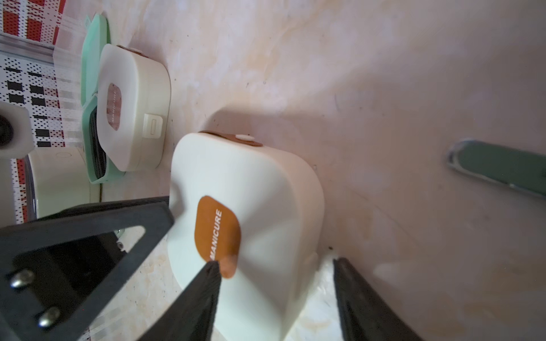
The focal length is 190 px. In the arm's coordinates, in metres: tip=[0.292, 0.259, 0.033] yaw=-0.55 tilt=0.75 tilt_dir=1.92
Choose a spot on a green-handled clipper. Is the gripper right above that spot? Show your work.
Green-handled clipper: pixel (496, 167)
Where the gripper would land: (274, 277)
Offset right in the picture ≈ 0.078 m
Offset up in the picture ≈ 0.053 m
Picture right, in the arm's axes = (cos(yaw), sin(yaw)) = (cos(-0.55), sin(-0.55)) = (0.853, -0.523)
Picture up, in the arm's axes = (-sin(yaw), cos(yaw)) = (0.523, 0.853)
Move = offset right · picture right + offset up · picture up = 0.078 · (0.853, -0.523) + 0.053 · (0.523, 0.853) = (0.094, 0.004) m
Goal = tip + move = (0.292, 0.259) + (0.094, 0.004) = (0.386, 0.263) m
Length of the move = √(0.094² + 0.004²) = 0.094 m
Lined up (within 0.02 m)? 0.094 ≥ 0.02, so no
